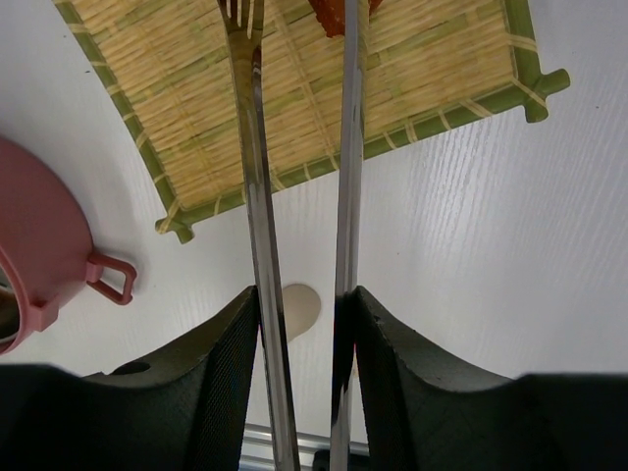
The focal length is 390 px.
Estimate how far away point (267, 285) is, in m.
0.140
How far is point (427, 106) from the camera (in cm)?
19.1
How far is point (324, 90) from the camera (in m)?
0.201
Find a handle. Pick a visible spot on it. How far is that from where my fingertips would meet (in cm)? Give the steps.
Where the fingertips would meet: pixel (304, 291), depth ≈ 14.9 cm
Handle: pixel (99, 262), depth ≈ 27.6 cm
Forward = object depth − fingertip depth = 27.6 − 14.9 = 12.7 cm
Right of the fingertips ≈ -15.2 cm
Down from the fingertips ≈ -0.3 cm
Distance = √(forward² + right² + down²) = √(12.7² + (-15.2)² + (-0.3)²) = 19.8 cm
